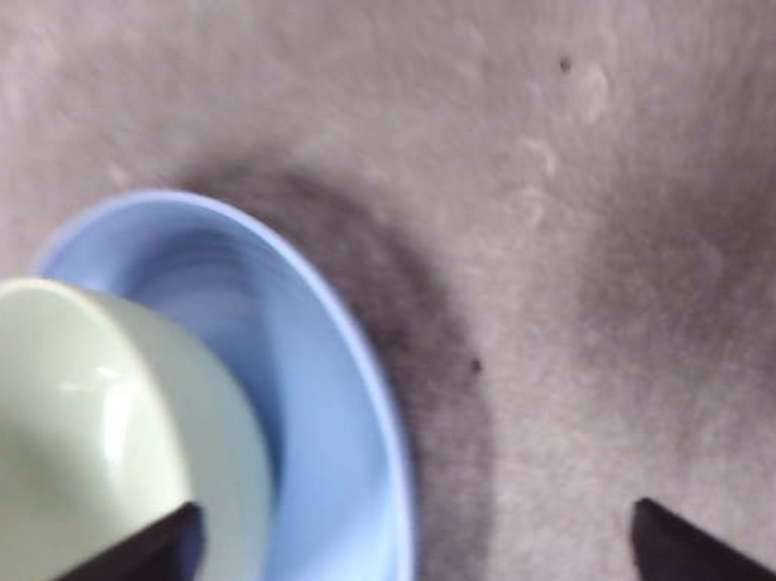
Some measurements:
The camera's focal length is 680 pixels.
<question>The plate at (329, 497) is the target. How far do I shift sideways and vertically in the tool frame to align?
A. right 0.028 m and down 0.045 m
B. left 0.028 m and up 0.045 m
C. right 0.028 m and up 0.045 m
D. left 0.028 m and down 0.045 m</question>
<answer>D</answer>
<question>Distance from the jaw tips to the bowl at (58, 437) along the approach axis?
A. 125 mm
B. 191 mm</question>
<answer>A</answer>
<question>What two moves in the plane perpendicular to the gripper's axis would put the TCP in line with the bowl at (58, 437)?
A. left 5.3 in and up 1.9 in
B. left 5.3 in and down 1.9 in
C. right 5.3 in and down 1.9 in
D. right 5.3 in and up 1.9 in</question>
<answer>B</answer>
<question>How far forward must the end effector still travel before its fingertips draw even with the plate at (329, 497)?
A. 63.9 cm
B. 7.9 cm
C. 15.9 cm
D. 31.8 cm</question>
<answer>B</answer>
